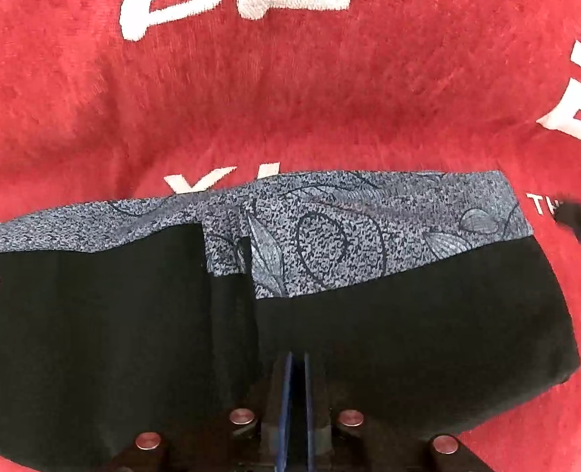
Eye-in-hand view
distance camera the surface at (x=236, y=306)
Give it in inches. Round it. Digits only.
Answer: 5
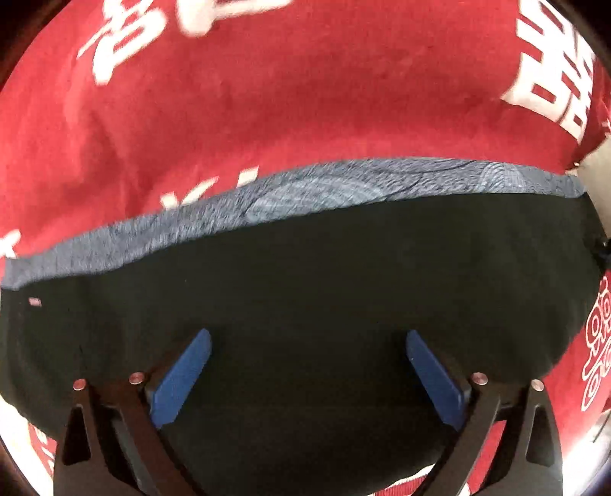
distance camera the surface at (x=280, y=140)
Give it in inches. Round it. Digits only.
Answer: 7
